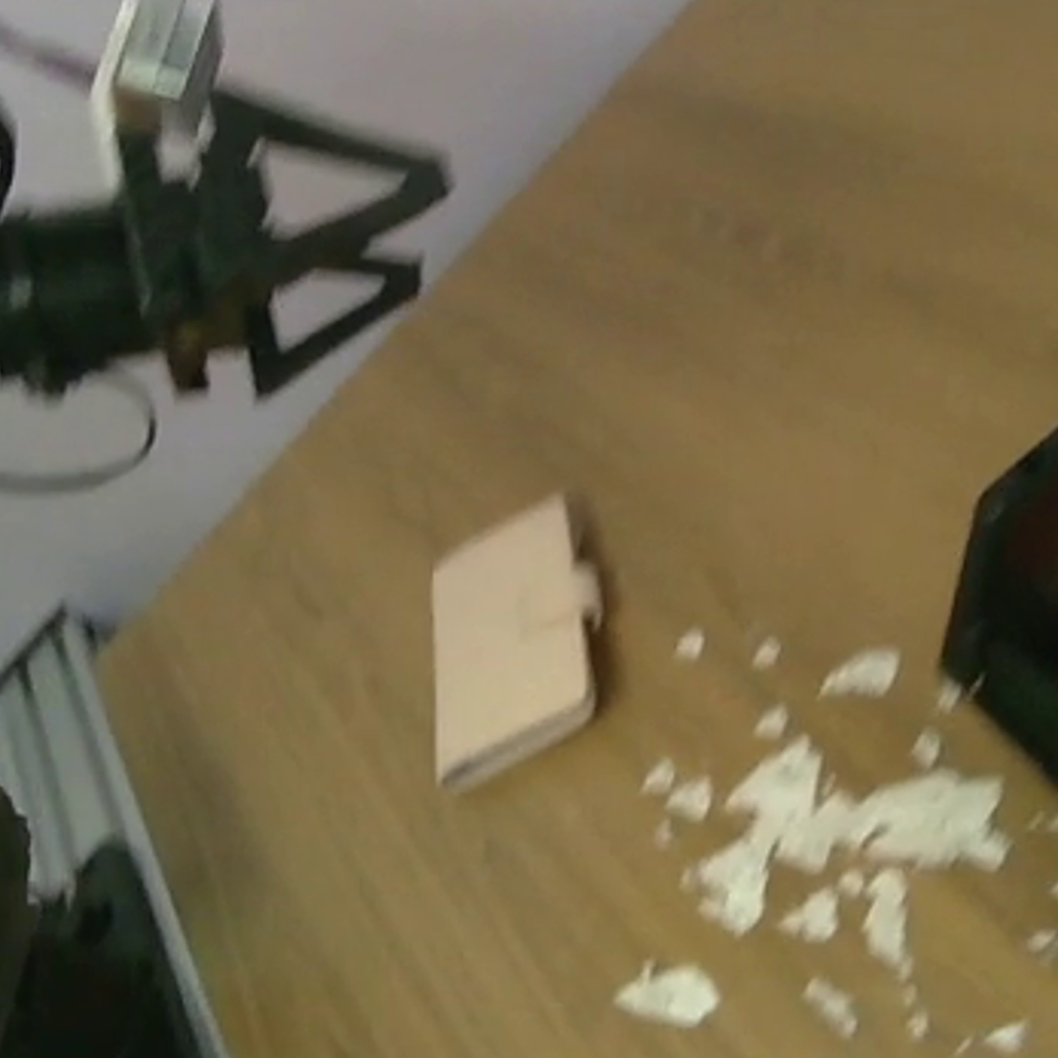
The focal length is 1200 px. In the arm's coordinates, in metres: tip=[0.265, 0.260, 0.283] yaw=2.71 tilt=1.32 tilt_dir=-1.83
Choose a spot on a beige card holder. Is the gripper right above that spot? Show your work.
Beige card holder: pixel (519, 605)
Spot straight below the gripper: below the picture
Gap right in the picture ≈ -0.196 m
Gap up in the picture ≈ 0.254 m
Picture right, in the arm's axes = (cos(yaw), sin(yaw)) = (cos(2.71), sin(2.71)) = (-0.908, 0.418)
Picture up, in the arm's axes = (-sin(yaw), cos(yaw)) = (-0.418, -0.908)
Move = gap right · picture right + gap up · picture up = -0.196 · (-0.908, 0.418) + 0.254 · (-0.418, -0.908) = (0.072, -0.313) m
Target = tip + move = (0.265, 0.260) + (0.072, -0.313) = (0.337, -0.053) m
Length of the move = √(0.072² + (-0.313)²) = 0.321 m
Lined up (within 0.02 m)? 0.321 ≥ 0.02, so no
